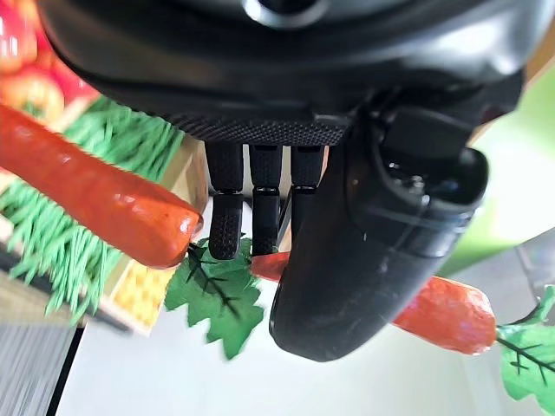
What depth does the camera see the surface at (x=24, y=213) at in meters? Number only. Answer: 0.306
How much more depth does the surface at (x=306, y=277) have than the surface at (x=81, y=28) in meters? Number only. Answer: 0.028
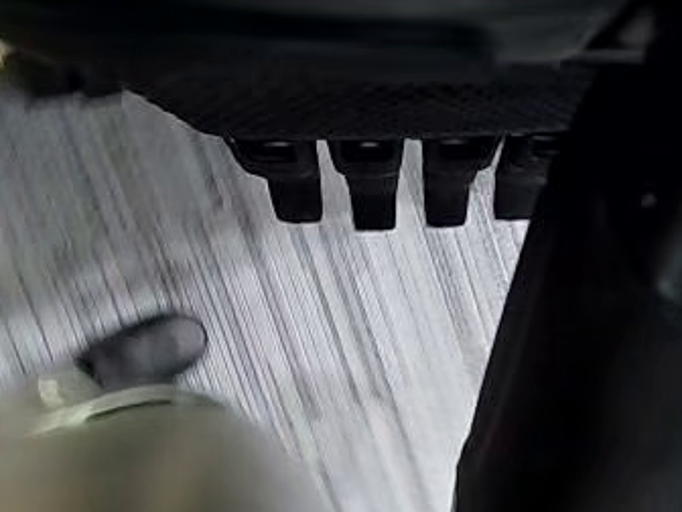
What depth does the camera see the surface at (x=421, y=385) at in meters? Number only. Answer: 0.655
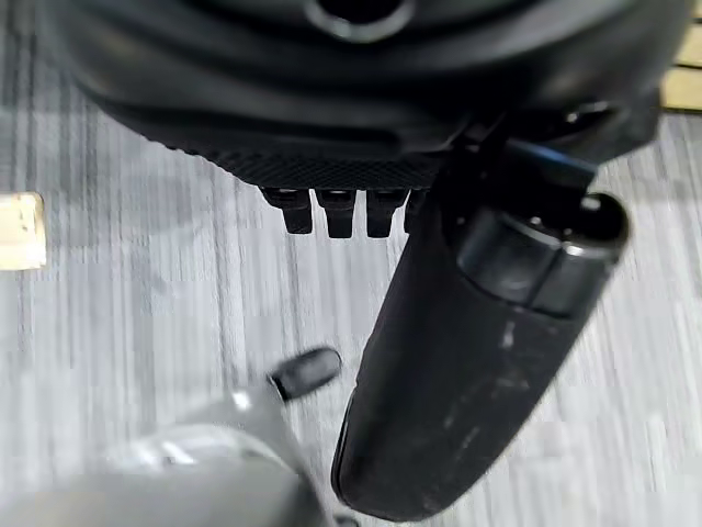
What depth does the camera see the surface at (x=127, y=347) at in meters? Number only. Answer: 0.563
